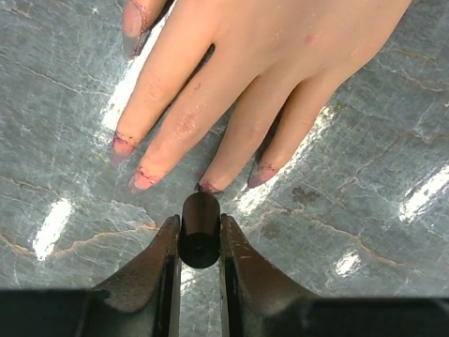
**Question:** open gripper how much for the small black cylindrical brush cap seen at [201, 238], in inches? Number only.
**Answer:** 0.6

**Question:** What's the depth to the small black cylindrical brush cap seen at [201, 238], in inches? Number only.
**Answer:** 5.2

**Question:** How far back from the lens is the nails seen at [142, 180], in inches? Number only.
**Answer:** 6.9

